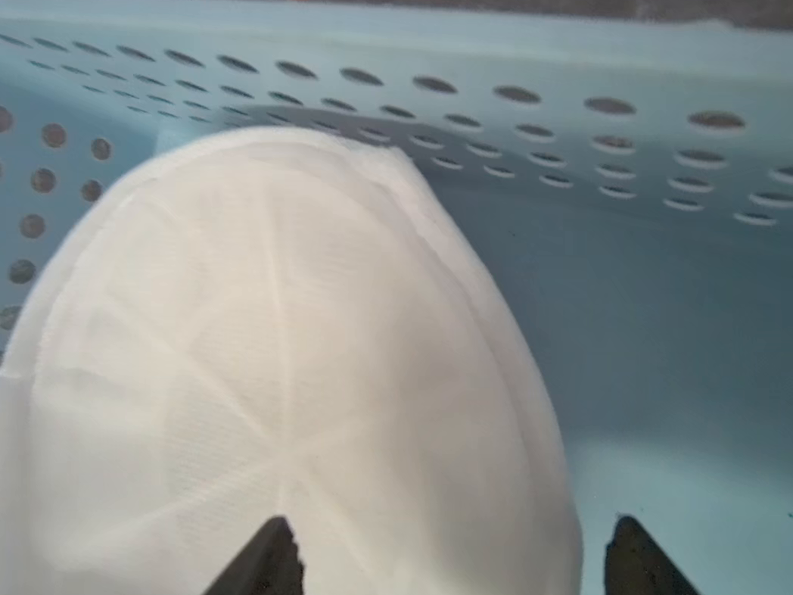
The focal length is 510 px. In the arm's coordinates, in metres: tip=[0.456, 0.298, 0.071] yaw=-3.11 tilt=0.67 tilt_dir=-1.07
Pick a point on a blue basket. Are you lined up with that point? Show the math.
Blue basket: at (738, 56)
Spot straight below the gripper: (513, 475)
Error right in the picture ≈ 0.047 m
Error up in the picture ≈ 0.069 m
Picture right, in the arm's axes = (cos(yaw), sin(yaw)) = (cos(-3.11), sin(-3.11)) = (-1.000, -0.032)
Picture up, in the arm's axes = (-sin(yaw), cos(yaw)) = (0.032, -1.000)
Move = error right × picture right + error up × picture up = 0.047 × (-1.000, -0.032) + 0.069 × (0.032, -1.000) = (-0.045, -0.071) m
New position = tip + move = (0.456, 0.298) + (-0.045, -0.071) = (0.411, 0.227) m
Distance to move = √((-0.045)² + (-0.071)²) = 0.084 m
Lined up (within 0.02 m)? 0.084 ≥ 0.02, so no
